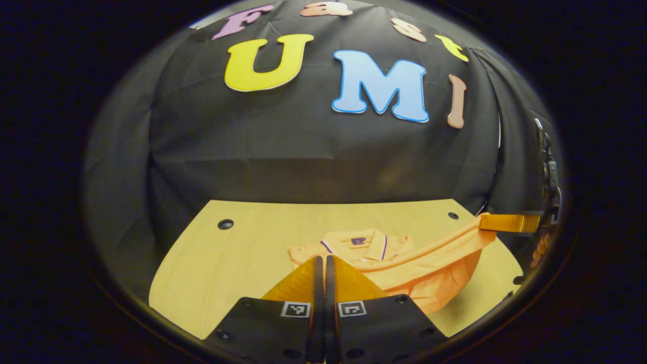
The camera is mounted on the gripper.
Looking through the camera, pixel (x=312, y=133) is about 50.7 centimeters away.
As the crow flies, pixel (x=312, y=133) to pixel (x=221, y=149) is 33.9 centimeters.
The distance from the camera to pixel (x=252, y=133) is 48.4 centimeters.
